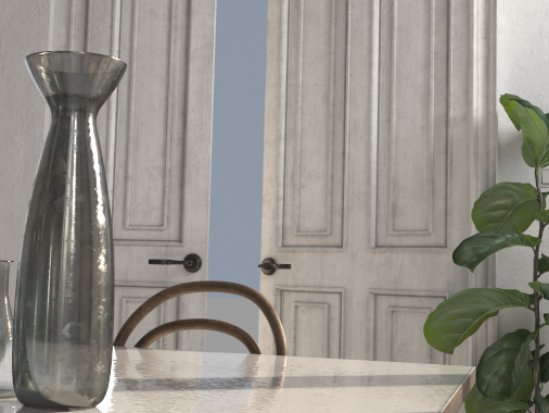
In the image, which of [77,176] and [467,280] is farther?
[467,280]

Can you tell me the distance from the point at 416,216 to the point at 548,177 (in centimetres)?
55

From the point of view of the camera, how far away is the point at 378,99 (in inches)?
162

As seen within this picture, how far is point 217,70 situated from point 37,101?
41.2 meters

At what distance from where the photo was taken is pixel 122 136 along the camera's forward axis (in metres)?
4.22

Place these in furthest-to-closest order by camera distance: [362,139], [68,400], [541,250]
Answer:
[362,139] > [541,250] > [68,400]

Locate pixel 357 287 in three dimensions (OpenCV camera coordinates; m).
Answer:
(0.35, 0.34, 4.07)

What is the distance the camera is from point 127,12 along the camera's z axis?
14.0 ft

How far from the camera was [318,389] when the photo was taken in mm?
1305

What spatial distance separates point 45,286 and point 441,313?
8.77ft

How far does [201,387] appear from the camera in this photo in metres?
1.28

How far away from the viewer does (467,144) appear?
3.81 metres

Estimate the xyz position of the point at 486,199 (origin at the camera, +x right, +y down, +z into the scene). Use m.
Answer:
(0.78, -0.03, 3.59)

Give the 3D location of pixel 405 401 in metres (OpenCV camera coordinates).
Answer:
(0.16, 0.24, 1.21)

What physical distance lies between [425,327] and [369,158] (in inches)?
33.5

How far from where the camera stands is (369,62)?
4123 mm

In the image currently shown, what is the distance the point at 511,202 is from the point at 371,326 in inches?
33.4

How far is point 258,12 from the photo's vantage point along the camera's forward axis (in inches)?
1744

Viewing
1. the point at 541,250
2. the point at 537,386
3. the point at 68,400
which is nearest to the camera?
the point at 68,400

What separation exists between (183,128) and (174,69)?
27cm

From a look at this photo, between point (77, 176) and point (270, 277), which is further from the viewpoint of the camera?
point (270, 277)

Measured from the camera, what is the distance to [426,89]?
156 inches

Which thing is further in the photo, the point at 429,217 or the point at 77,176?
the point at 429,217
